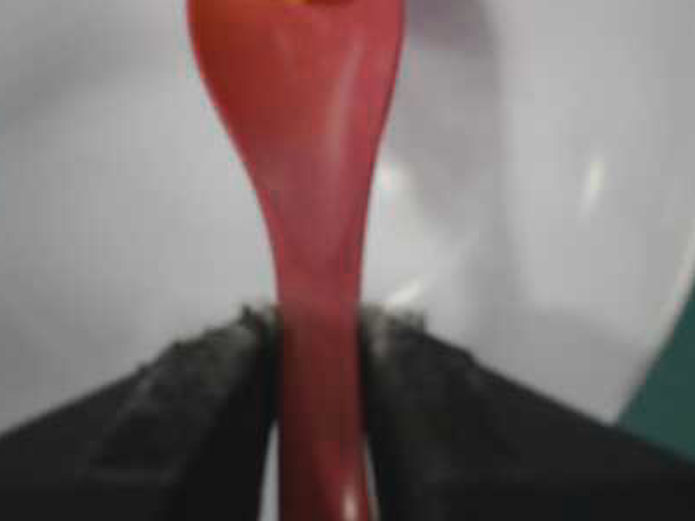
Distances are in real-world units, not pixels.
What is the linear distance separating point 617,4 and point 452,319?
0.069 metres

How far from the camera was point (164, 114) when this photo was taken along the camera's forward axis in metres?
0.237

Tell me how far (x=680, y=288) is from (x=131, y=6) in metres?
0.125

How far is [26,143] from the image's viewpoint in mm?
229

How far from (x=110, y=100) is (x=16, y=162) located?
2.3 centimetres

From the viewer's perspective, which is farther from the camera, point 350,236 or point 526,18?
point 526,18

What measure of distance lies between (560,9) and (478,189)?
40mm

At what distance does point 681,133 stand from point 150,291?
114 mm

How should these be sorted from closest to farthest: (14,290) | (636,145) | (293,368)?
(293,368) → (636,145) → (14,290)

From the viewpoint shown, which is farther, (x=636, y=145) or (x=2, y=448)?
(x=636, y=145)

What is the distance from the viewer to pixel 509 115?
0.720ft

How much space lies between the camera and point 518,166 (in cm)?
21.8

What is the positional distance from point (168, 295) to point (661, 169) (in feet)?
0.350

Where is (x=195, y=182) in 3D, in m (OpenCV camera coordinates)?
(-0.032, -0.016, 0.237)

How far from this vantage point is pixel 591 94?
0.652ft

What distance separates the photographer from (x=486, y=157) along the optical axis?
0.224 m

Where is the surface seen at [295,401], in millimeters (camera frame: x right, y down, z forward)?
(-7, 20, 160)

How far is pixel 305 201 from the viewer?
0.170m

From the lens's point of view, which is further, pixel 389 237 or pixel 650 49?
pixel 389 237

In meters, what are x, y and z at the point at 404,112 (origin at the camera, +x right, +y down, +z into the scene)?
(0.012, -0.030, 0.232)

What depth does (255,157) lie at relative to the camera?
0.173 metres

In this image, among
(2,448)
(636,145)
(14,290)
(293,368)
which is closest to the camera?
(2,448)

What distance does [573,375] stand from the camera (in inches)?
7.43
